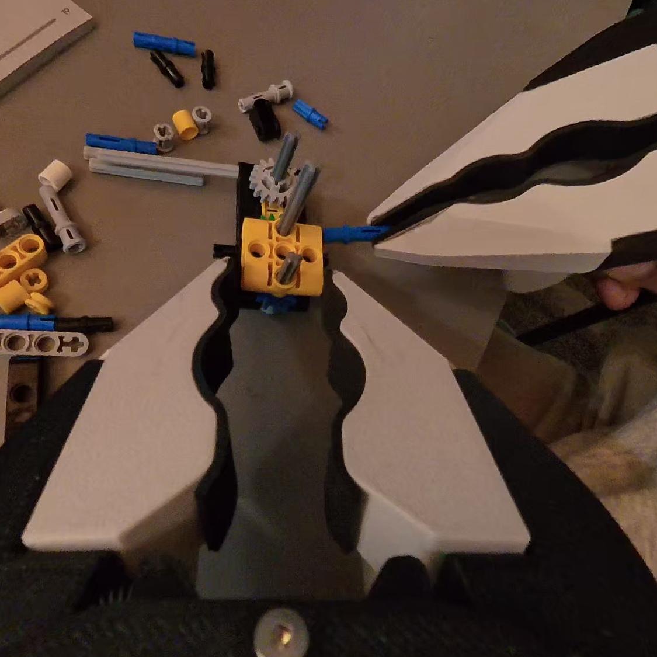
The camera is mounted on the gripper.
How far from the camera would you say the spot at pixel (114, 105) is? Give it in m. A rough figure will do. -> 0.17
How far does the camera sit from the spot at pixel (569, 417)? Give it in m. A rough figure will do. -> 0.26
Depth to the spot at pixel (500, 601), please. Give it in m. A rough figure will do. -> 0.06
